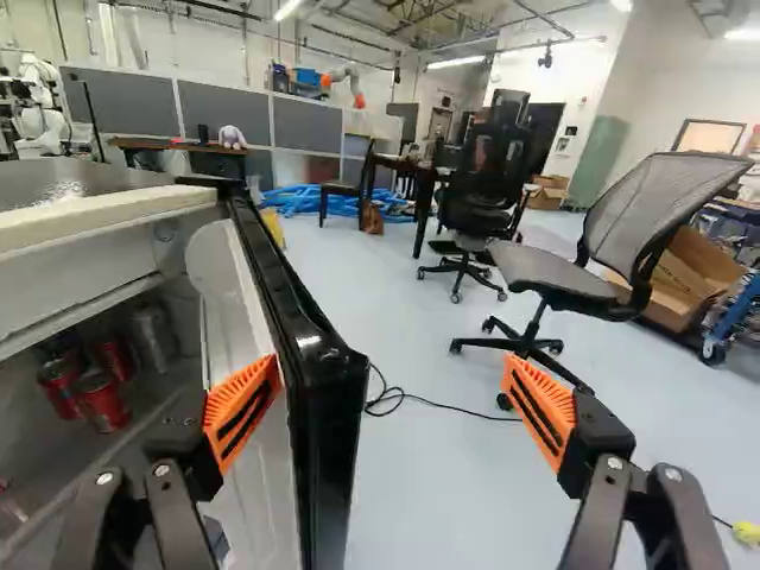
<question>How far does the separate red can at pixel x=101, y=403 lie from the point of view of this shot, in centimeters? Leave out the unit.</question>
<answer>46.1</answer>
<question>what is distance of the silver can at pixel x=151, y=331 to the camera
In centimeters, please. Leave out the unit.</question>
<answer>55.7</answer>
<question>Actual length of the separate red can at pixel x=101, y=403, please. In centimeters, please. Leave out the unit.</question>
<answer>10.5</answer>
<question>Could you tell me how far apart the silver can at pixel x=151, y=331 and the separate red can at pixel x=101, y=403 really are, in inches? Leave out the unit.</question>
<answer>5.7</answer>
